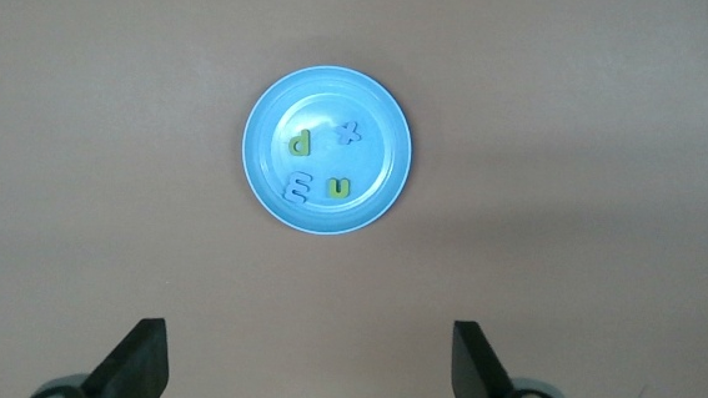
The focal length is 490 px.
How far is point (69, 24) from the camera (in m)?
0.597
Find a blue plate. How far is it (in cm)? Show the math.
Pixel: (326, 147)
Endpoints: (242, 150), (411, 150)
Size in pixels = 411 - 242 = 169 px
True size ≈ 20.0 cm
Depth = focal length × true size / size in pixels = 490 × 20.0 / 169 = 58.0 cm
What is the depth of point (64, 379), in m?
0.622
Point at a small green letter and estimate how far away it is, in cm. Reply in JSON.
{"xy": [301, 144], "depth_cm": 59.1}
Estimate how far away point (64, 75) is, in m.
0.603
